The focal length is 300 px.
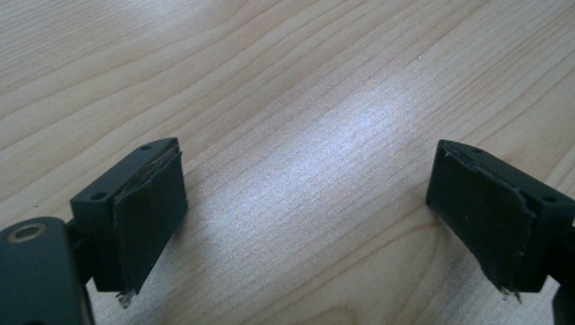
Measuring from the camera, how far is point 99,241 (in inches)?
2.46

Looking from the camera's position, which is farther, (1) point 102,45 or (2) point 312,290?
(1) point 102,45

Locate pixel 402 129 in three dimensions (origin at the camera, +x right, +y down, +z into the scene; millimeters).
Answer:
(45, -13, 116)

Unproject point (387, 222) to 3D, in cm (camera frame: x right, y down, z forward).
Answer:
(3.4, 2.1, 10.1)

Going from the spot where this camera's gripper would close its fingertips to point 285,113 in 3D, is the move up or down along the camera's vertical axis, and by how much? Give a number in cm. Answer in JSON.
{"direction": "up", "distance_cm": 2.2}

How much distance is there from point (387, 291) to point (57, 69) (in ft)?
0.506

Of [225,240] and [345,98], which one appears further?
[345,98]

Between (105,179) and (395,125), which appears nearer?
(105,179)

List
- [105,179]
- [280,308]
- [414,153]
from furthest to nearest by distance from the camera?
[414,153] → [280,308] → [105,179]

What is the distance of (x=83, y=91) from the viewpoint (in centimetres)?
11.9

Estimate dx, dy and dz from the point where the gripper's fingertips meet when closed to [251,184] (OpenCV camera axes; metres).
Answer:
(-0.023, 0.006, -0.006)

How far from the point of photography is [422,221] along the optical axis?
0.102 meters

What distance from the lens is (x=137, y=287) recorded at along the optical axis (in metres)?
0.069

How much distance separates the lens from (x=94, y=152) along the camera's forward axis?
10.9cm

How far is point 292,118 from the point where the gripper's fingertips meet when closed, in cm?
2.2

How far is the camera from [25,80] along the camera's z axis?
120 mm

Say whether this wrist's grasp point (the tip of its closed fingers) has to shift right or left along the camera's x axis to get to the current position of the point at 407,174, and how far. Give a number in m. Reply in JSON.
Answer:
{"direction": "right", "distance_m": 0.034}

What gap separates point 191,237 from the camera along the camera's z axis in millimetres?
98

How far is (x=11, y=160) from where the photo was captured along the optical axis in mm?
107

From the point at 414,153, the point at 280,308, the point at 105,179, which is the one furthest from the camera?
the point at 414,153

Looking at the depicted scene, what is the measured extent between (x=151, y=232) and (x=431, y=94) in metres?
0.116

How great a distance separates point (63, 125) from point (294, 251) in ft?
0.330

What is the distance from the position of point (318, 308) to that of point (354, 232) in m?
0.027

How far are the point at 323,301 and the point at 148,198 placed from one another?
0.196ft

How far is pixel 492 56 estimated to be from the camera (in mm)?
132

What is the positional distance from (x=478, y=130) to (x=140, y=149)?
0.122 m

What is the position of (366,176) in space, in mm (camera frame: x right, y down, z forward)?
(29, 5, 108)
